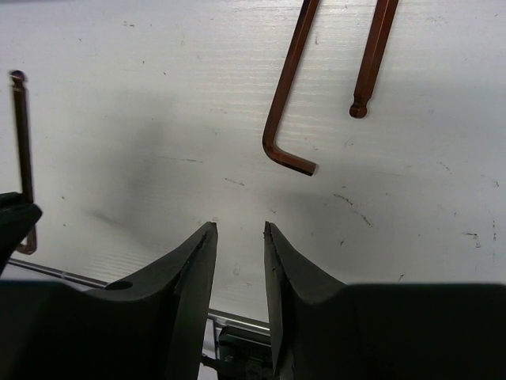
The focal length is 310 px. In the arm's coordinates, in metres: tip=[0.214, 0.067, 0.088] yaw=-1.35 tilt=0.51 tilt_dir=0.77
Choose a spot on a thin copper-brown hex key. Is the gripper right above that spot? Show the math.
Thin copper-brown hex key: at (27, 169)
Going straight down, the gripper lands at: (277, 170)
Gap right in the picture ≈ -0.122 m
Gap up in the picture ≈ 0.018 m
Picture right, in the arm's axes = (cos(yaw), sin(yaw)) = (cos(-1.35), sin(-1.35)) = (0.219, -0.976)
Picture up, in the arm's axes = (-sin(yaw), cos(yaw)) = (0.976, 0.219)
Move = gap right · picture right + gap up · picture up = -0.122 · (0.219, -0.976) + 0.018 · (0.976, 0.219) = (-0.009, 0.123) m
Goal = tip + move = (0.214, 0.067) + (-0.009, 0.123) = (0.205, 0.190) m
Length of the move = √((-0.009)² + 0.123²) = 0.123 m
Lined up (within 0.02 m)? 0.123 ≥ 0.02, so no
